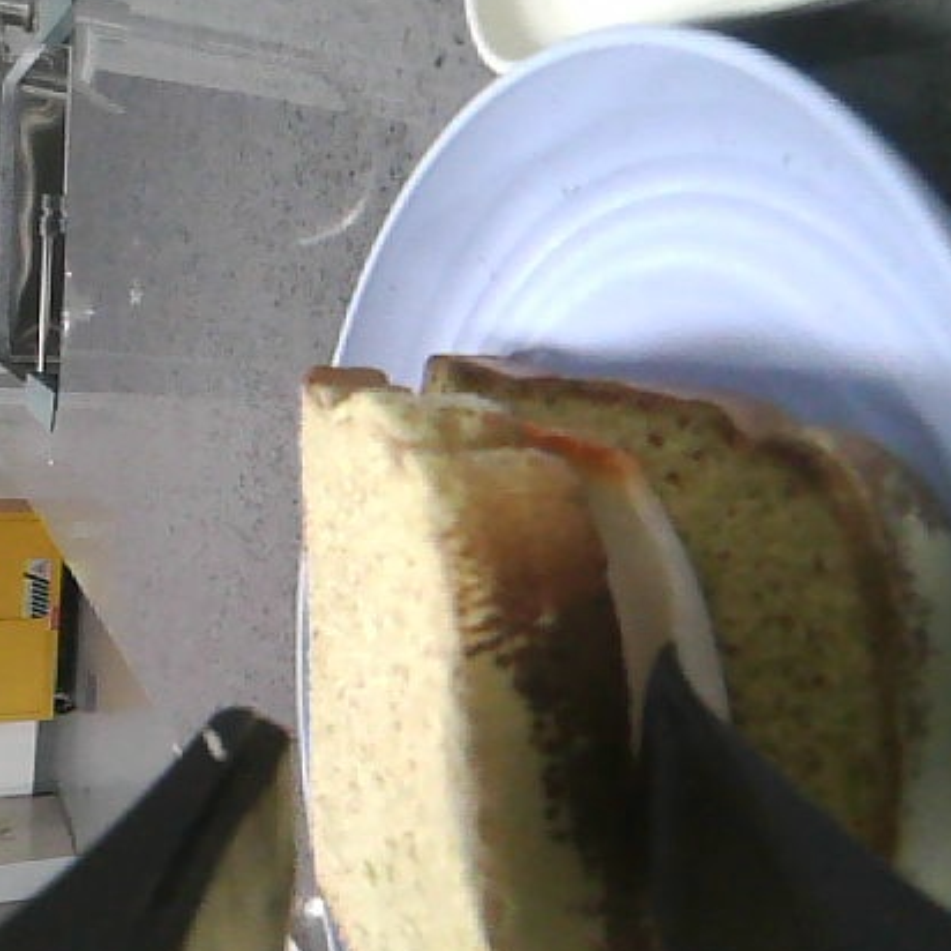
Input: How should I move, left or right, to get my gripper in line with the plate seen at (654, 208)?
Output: Right
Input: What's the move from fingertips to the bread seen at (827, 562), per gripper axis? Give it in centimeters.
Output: 4.6 centimeters to the right / 1.0 centimeters up / 3.3 centimeters forward
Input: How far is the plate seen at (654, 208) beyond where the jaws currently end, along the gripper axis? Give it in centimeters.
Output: 11.0 centimeters
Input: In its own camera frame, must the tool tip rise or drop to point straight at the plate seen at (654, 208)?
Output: Up
